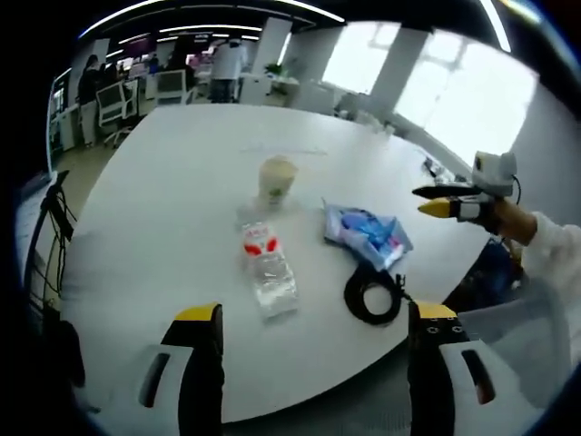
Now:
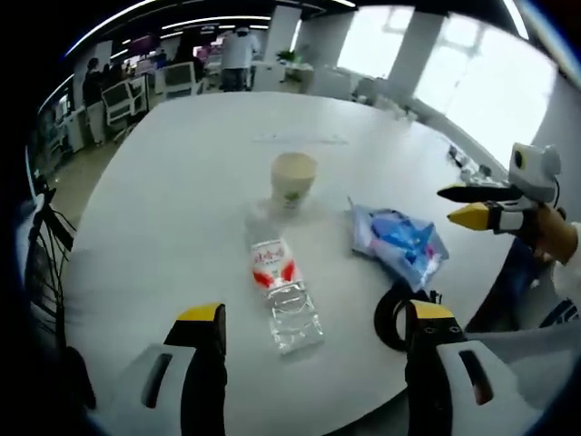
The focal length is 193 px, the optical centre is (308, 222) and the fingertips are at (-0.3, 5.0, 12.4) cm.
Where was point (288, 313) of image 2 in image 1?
[271, 286]
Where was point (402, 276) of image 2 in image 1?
[367, 258]
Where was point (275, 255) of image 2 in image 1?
[263, 232]
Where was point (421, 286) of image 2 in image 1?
[384, 267]
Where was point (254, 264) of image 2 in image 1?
[245, 240]
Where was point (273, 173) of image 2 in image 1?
[261, 174]
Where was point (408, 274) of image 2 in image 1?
[372, 257]
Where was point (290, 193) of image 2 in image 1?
[274, 189]
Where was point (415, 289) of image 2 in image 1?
[378, 268]
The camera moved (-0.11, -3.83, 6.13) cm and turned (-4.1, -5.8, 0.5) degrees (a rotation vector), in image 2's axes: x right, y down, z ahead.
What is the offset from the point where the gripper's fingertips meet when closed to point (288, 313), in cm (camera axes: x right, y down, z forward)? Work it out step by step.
In image 1: (271, 286)
Lens distortion: too large to triangulate
Depth by eye ≈ 17.9 cm
Right of the camera ≈ -2.1 cm
Down from the camera ≈ 9.2 cm
Offset = (right, down, depth) - fingertips = (-2.1, 9.2, 17.9) - (-0.3, 5.0, 12.4) = (-1.8, 4.2, 5.5) cm
Between the fingers? no
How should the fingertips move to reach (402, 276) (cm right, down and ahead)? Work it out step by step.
In image 1: (367, 258)
Lens distortion: too large to triangulate
Depth by eye ≈ 23.6 cm
Right of the camera ≈ 12.9 cm
Down from the camera ≈ 7.4 cm
Offset = (right, down, depth) - fingertips = (12.9, 7.4, 23.6) - (-0.3, 5.0, 12.4) = (13.2, 2.4, 11.2) cm
Between the fingers? no
